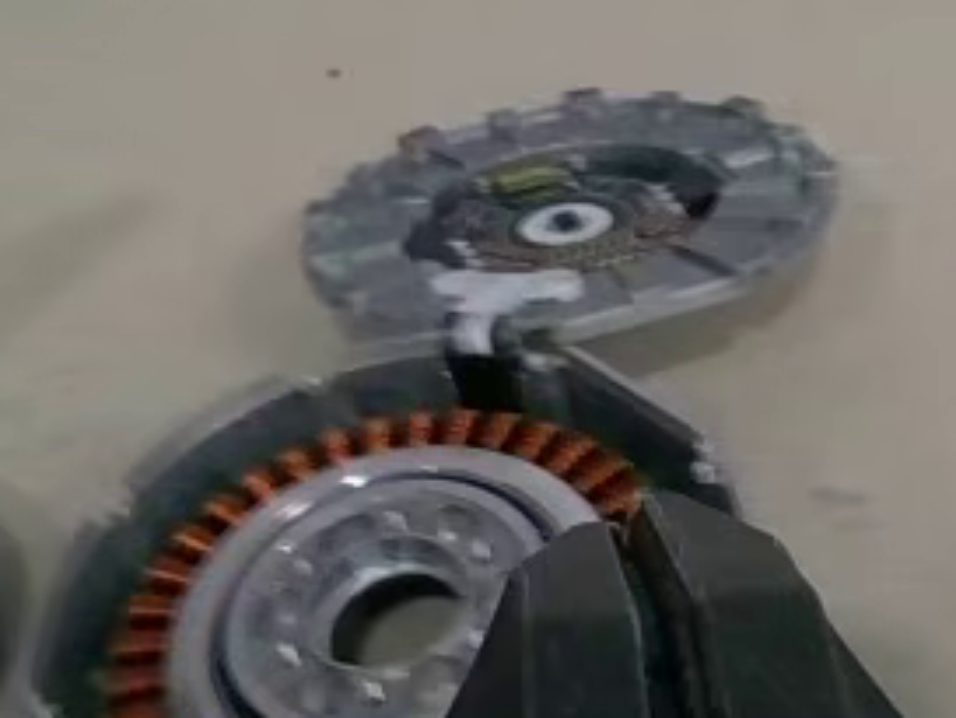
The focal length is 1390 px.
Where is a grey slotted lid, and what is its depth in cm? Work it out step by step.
Position in the image: (586, 215)
Edge pixels: (305, 217), (831, 209)
Apparent size = √((831 - 305)² + (217 - 209)²) = 526 px
True size ≈ 8.1 cm
Distance = focal length · true size / apparent size = 1390 · 8.1 / 526 = 21.4 cm
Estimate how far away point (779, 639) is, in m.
0.074
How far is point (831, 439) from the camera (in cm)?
17.7
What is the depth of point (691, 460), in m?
0.157
